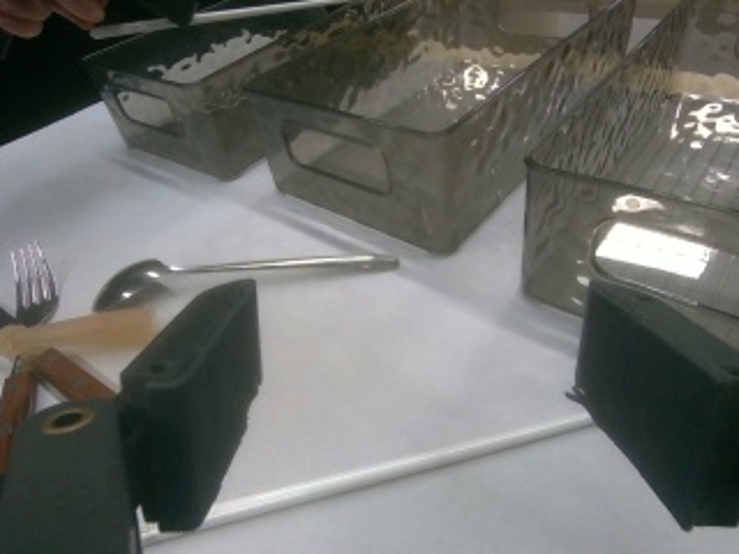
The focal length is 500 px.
**how about the spot at pixel (70, 264), is it farther than 20 cm from the camera
Write 1 for yes and 0 for no.**
1

**Can you tell how far the pale plastic spoon at (24, 338) is from the camera, in centimeters? Use a full sentence.**
Looking through the camera, the pale plastic spoon at (24, 338) is about 25.7 cm away.

**What depth does the camera see the spot at pixel (525, 45) at, in centimeters? Use a full sentence.**
Relative to the camera, the spot at pixel (525, 45) sits at a depth of 44.3 cm.

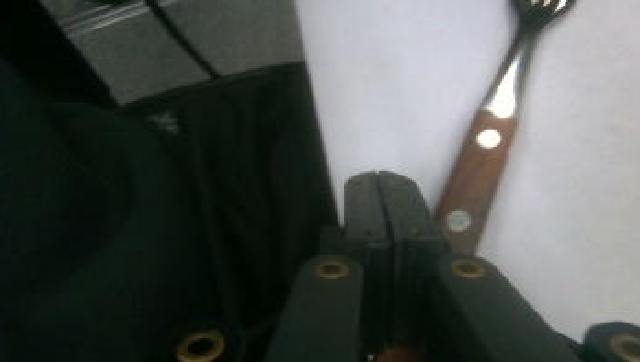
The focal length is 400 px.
**how about the fork at (495, 113), is it farther than 7 cm from the camera
Write 1 for yes and 0 for no.**
1

**Can you tell how far the spot at pixel (365, 131) is from the camera, in centimeters? Use a full sentence.**
Looking through the camera, the spot at pixel (365, 131) is about 13.7 cm away.

**What depth does the camera see the spot at pixel (61, 144) at, in centimeters? Use a full sentence.**
Relative to the camera, the spot at pixel (61, 144) sits at a depth of 19.2 cm.

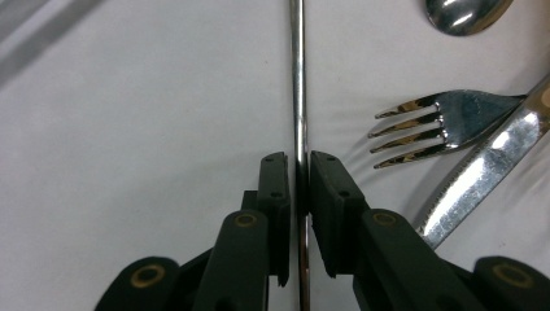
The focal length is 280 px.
**how about the thin metal chopstick at (296, 78), is it farther than 9 cm from the camera
Write 1 for yes and 0 for no.**
1

**Can you tell how far the steel fork at (442, 126) is from the camera, in centimeters? Use a full sentence.**
Looking through the camera, the steel fork at (442, 126) is about 11.1 cm away.

**What depth does the camera see the spot at pixel (365, 36) at, in centimeters? Use a full sentence.**
Relative to the camera, the spot at pixel (365, 36) sits at a depth of 11.2 cm.

